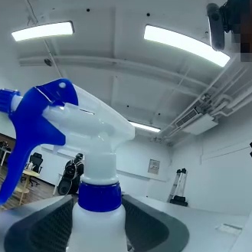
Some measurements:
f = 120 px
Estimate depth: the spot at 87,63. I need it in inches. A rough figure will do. 96 in
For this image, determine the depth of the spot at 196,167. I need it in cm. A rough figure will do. 307 cm
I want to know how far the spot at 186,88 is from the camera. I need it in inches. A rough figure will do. 99 in
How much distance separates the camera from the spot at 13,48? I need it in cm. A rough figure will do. 182 cm
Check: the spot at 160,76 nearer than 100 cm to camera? no
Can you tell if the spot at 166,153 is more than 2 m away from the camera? yes
